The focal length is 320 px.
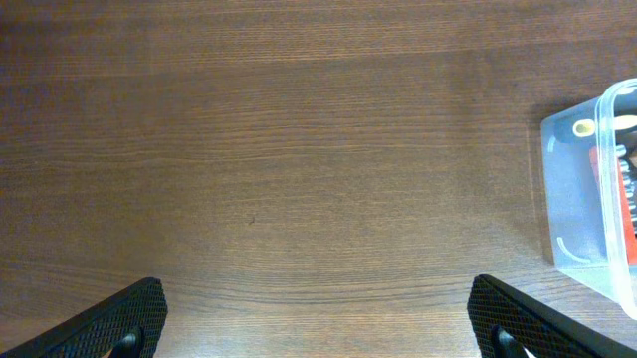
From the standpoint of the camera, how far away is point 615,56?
0.334 metres

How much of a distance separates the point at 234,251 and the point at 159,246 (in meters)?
0.086

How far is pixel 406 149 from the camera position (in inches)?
13.66

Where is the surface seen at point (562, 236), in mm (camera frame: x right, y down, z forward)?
(256, 59, 336)

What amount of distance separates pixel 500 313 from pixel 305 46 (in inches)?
13.12

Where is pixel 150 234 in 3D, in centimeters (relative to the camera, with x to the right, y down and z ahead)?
(-19.1, 6.2, 36.4)

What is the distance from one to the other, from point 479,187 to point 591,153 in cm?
10.6

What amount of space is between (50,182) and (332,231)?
1.090 feet

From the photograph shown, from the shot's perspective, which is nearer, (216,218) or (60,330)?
(60,330)

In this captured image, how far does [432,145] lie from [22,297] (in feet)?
1.638

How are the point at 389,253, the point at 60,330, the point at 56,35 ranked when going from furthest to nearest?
the point at 56,35 → the point at 389,253 → the point at 60,330

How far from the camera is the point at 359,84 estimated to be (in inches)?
13.79

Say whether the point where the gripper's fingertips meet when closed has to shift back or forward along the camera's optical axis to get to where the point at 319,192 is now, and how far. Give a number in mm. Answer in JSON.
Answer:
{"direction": "forward", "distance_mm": 257}

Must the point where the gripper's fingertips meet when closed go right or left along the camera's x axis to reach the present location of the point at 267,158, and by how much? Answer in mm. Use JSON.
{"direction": "left", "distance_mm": 57}

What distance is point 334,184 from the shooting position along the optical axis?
35.2cm

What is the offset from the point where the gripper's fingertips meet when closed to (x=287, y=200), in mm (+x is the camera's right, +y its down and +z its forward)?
(-35, -11, 260)

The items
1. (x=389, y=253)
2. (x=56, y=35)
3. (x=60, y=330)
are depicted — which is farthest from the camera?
(x=56, y=35)

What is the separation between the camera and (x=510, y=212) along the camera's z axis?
0.340 metres

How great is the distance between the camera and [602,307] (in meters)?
0.335

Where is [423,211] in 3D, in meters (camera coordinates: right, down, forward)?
(0.111, 0.034, 0.346)

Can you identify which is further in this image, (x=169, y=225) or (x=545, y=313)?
(x=169, y=225)

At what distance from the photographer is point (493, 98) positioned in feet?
1.121

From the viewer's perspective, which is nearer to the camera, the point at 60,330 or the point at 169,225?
the point at 60,330

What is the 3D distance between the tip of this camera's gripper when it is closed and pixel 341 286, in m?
0.270

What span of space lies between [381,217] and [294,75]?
18.2cm

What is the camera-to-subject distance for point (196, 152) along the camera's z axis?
361 mm

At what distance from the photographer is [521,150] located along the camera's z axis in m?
0.340
